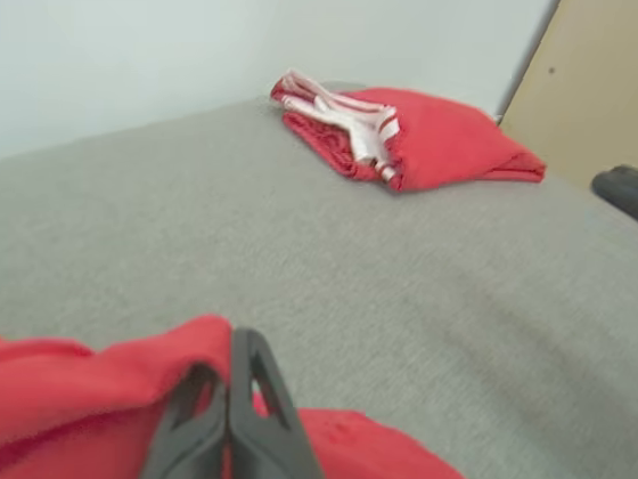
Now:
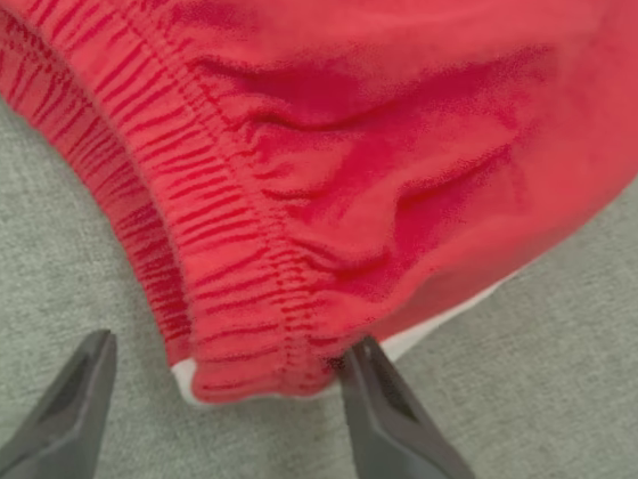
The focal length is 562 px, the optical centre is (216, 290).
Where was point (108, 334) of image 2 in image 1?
moved
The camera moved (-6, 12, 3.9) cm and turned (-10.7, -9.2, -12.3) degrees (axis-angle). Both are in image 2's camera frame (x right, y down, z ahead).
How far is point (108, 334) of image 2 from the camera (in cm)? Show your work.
Same point in image 1: it moved, so can't triangulate
Depth ≈ 10.2 cm
